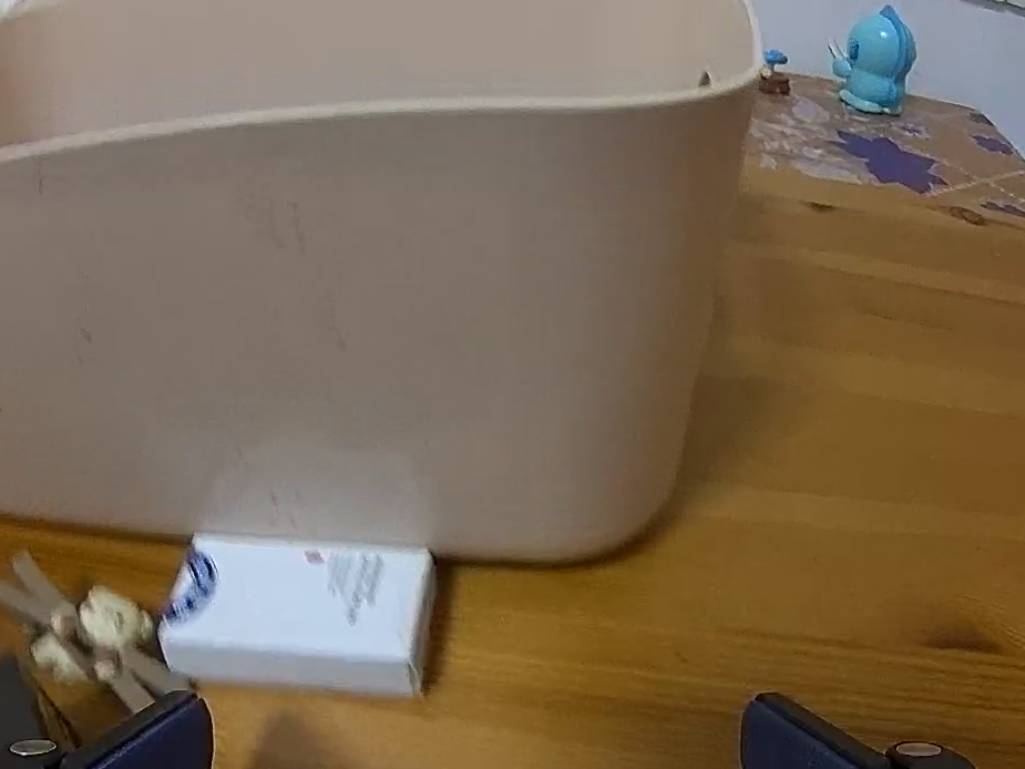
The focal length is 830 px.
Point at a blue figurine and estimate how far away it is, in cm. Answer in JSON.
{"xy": [877, 62], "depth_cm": 42.7}
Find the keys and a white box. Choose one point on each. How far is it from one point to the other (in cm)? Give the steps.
Keys: at (88, 629), depth ~ 18.0 cm
White box: at (300, 617), depth ~ 17.9 cm
Difference in the image plane ~ 5.5 cm
Depth difference = 18.0 - 17.9 = 0.1 cm
Straight-line distance = sqrt(difference in the image plane**2 + depth difference**2) = sqrt(5.5**2 + 0.1**2) = 5.5 cm
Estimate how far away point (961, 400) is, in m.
0.249
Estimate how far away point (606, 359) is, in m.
0.149
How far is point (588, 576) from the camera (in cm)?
20.3
